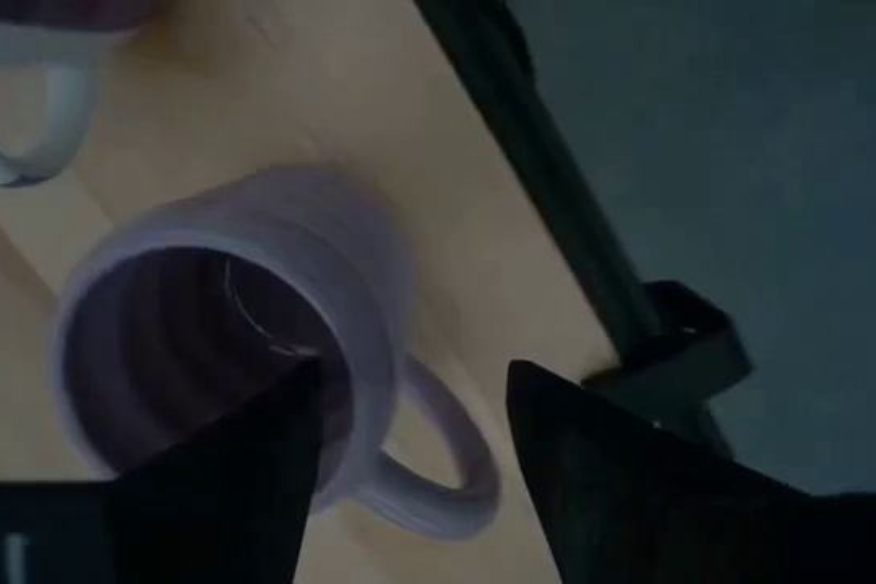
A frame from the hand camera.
Along the camera's left-right direction, which way would the handle at (435, 510) have to move to get farther from the mug at (252, 281): left or right?
right
To check whether a tray fits between them, you run a ruler from the handle at (435, 510) toward the mug at (252, 281). Which way in the picture does it point, right or left?
left
Which of the mug at (252, 281) or the handle at (435, 510) could the wrist camera touch with a longer straight move?
the mug
Would the handle at (435, 510) lead if the mug at (252, 281) and the handle at (435, 510) got reeled in toward the camera together?
yes
